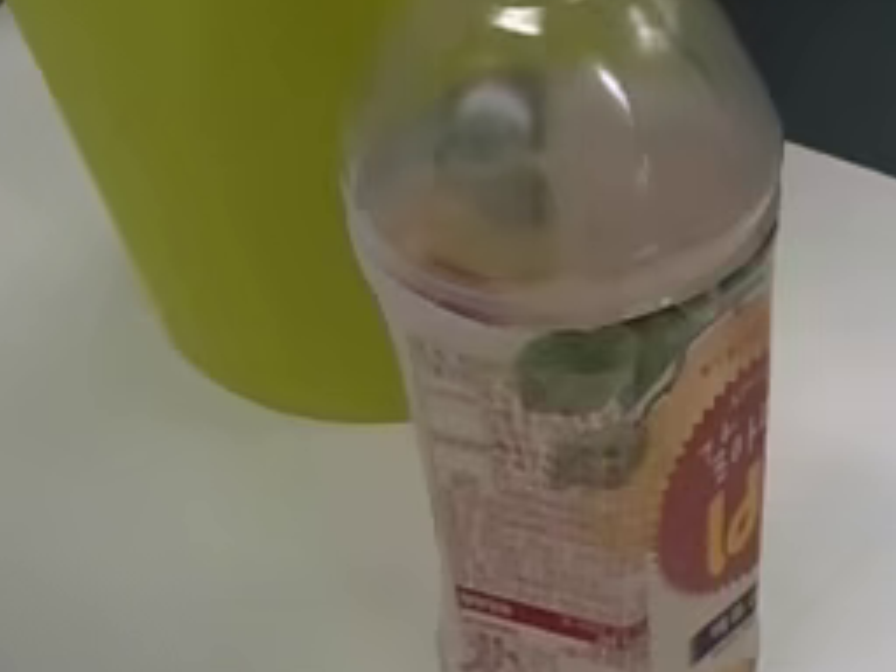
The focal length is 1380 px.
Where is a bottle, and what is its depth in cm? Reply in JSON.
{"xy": [565, 194], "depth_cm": 18.3}
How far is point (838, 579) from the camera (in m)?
0.330
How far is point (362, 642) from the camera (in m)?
0.323
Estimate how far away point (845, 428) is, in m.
0.365
